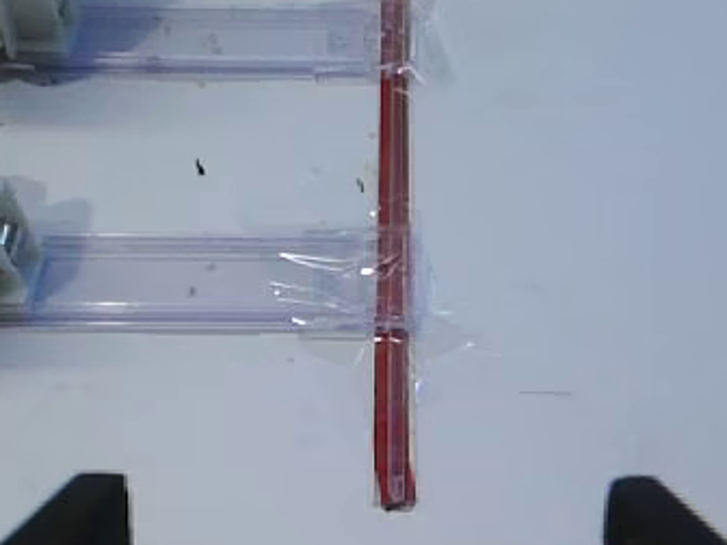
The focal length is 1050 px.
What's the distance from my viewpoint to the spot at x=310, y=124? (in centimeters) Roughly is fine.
Approx. 39 cm.

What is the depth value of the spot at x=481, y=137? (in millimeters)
Approx. 383 mm.

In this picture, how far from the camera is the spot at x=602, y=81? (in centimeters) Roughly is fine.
Approx. 40 cm.

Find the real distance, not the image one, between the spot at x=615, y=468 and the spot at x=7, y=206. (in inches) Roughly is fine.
Approx. 8 in.

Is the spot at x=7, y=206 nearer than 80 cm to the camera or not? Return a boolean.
True

